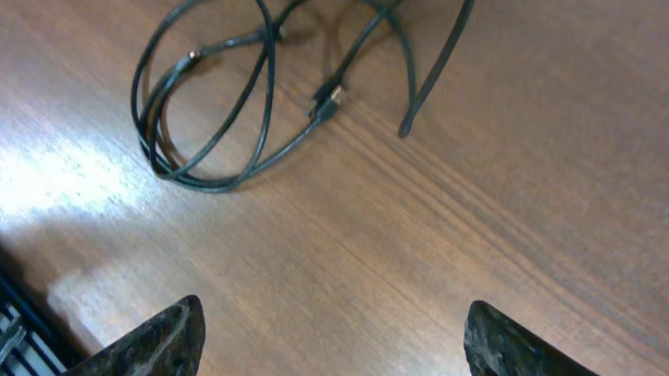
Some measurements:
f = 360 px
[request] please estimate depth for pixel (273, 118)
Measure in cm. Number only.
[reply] 32.9
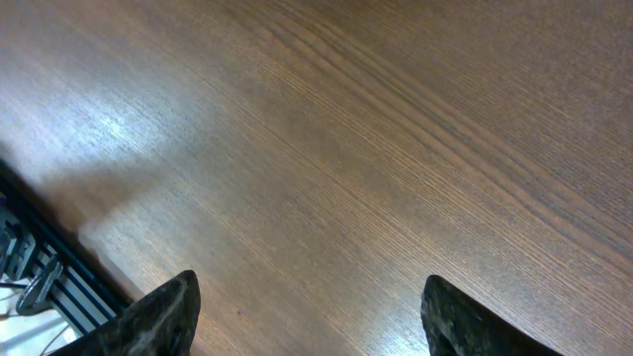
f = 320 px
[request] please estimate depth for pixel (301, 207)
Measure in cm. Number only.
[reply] 29.1
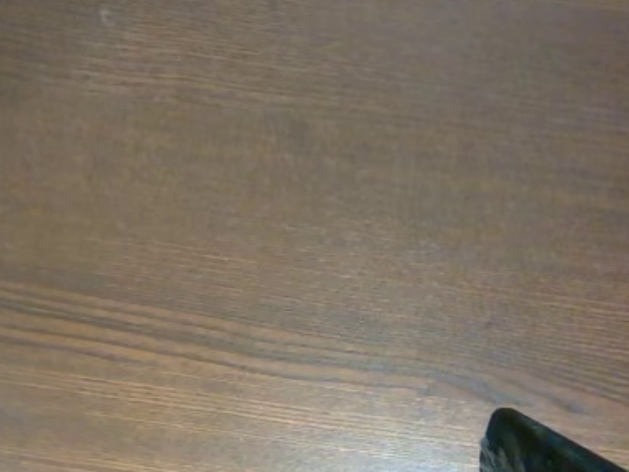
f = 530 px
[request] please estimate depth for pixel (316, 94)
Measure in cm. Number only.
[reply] 36.3
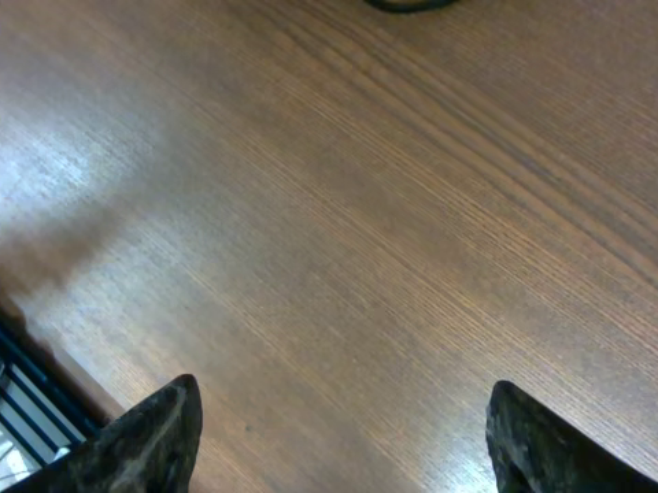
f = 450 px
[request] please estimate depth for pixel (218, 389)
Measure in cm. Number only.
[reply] 32.7
